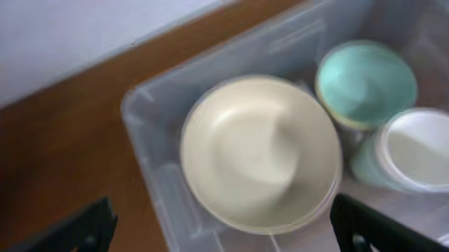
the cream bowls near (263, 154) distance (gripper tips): 25.1 centimetres
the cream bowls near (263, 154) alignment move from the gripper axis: right: 5.7 centimetres, then down: 11.5 centimetres
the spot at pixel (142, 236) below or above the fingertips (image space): below
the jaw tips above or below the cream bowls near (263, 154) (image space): below
